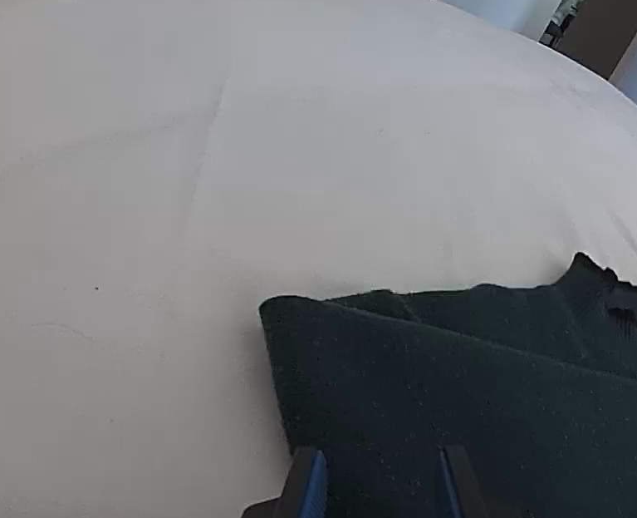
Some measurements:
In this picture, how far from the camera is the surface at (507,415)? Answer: Maybe 7.4 in.
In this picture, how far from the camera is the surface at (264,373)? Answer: Maybe 7.6 in.
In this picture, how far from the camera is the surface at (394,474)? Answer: Maybe 6.2 in.
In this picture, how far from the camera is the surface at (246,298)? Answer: Maybe 8.7 in.
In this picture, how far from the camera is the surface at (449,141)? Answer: Maybe 17.5 in.
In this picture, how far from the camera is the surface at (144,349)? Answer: Maybe 7.3 in.
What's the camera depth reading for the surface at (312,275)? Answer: It's 9.7 in away.
